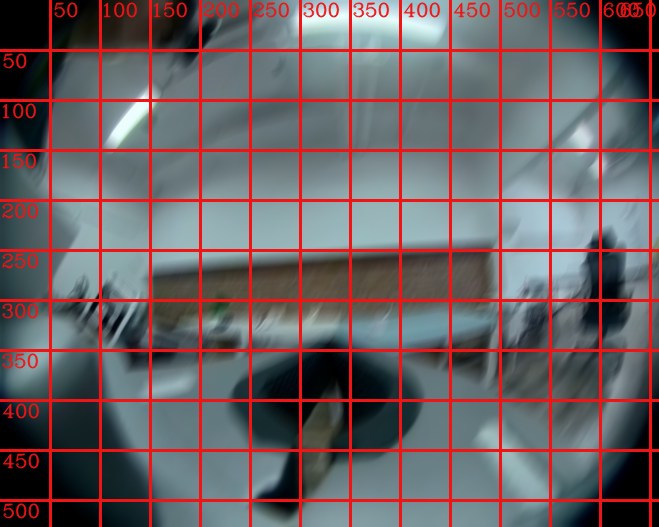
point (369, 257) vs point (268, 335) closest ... point (268, 335)
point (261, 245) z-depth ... 1.6 meters
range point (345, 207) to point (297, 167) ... 0.8 meters
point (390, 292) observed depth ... 1.5 meters
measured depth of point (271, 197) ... 1.7 meters
